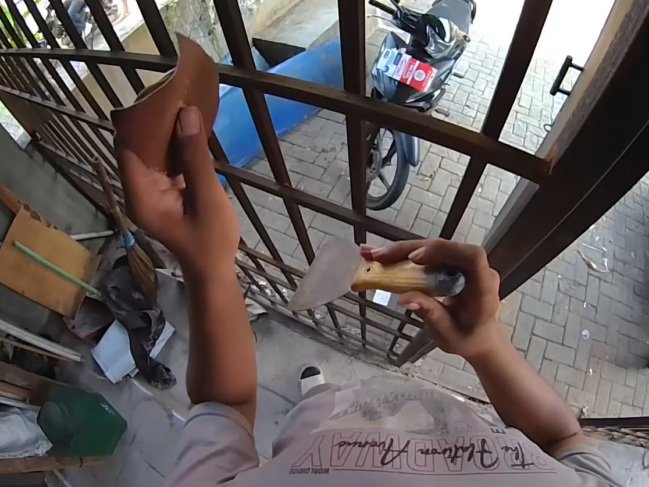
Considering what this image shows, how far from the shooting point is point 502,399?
0.34m

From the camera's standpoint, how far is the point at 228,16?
0.820 feet

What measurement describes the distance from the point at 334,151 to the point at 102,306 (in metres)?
1.59

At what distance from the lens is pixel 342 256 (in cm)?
36.2

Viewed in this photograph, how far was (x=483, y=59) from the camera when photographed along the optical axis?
2.66 m

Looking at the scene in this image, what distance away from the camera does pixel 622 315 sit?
1522 millimetres

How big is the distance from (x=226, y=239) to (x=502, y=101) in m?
0.22

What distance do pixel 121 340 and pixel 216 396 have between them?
4.198ft

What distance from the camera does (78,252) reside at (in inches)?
58.91

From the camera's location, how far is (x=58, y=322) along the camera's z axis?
140.2 centimetres

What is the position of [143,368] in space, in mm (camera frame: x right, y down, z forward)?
(-831, 562, 1405)

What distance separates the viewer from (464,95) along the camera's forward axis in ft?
7.78

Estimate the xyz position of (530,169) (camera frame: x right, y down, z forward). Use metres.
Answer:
(0.151, -0.054, 0.229)

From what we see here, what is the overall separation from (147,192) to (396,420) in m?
0.30

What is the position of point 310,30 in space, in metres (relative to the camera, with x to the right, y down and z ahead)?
(-0.126, -1.458, 2.147)

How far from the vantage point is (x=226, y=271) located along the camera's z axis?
0.910 ft
